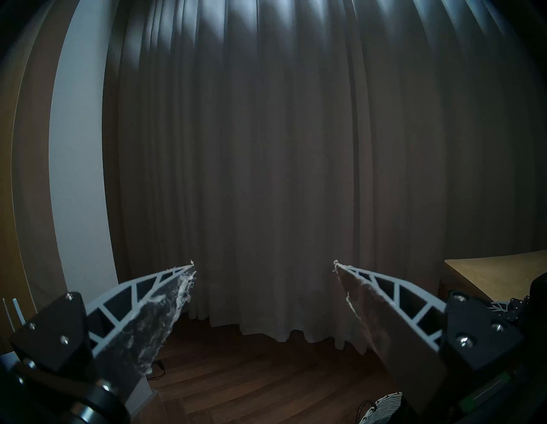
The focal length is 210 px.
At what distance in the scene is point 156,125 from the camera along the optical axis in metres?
1.38

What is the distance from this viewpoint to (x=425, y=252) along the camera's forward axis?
1023 mm

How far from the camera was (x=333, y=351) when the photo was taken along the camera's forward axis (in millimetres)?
1166

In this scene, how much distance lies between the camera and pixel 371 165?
102.6 centimetres

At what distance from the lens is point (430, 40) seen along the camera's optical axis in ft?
2.88

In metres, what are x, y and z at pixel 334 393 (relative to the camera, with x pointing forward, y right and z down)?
(0.872, 0.318, 0.890)

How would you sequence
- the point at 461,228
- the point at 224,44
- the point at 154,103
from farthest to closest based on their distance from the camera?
the point at 154,103 > the point at 224,44 > the point at 461,228

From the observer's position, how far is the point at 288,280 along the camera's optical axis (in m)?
1.26

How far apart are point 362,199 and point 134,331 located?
1.13 metres

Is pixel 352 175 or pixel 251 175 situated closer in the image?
pixel 352 175

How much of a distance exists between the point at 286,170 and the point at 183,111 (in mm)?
796

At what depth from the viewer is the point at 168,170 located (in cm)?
139.9

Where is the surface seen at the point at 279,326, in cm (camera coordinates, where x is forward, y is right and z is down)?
(128.9, 6.3, 74.1)

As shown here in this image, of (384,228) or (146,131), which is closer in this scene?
(384,228)

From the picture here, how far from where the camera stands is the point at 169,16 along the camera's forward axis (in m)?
1.27

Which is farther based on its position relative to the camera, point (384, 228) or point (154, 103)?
point (154, 103)

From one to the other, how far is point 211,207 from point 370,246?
975 millimetres

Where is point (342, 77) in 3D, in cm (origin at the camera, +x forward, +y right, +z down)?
(101.1, 37.9, -69.6)

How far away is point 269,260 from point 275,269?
6.7 centimetres

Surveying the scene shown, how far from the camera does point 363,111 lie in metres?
1.00

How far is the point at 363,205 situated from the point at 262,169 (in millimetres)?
593

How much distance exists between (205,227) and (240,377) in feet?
2.94

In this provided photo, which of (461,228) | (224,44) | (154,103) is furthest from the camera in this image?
(154,103)
